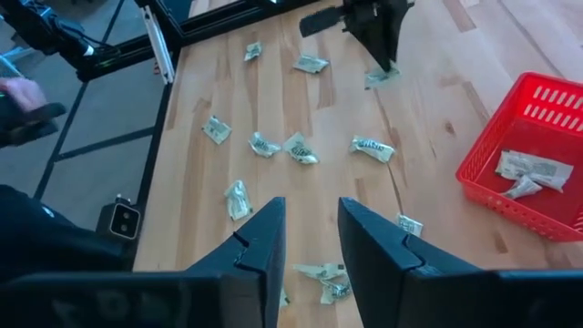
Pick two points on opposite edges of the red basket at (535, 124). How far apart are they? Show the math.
True size ≈ 15.2 cm
Edge pixels: (519, 77), (519, 223)
Size in the image = 223 - 77 = 146 px
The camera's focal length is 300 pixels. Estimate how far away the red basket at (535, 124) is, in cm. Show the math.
Distance = focal length * true size / size in the image = 300 * 15.2 / 146 = 31.2 cm
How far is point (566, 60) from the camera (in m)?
0.365
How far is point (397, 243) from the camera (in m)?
0.071
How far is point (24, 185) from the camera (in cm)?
203.5
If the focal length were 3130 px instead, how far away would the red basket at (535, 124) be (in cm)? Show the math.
Distance = focal length * true size / size in the image = 3130 * 15.2 / 146 = 325.9 cm
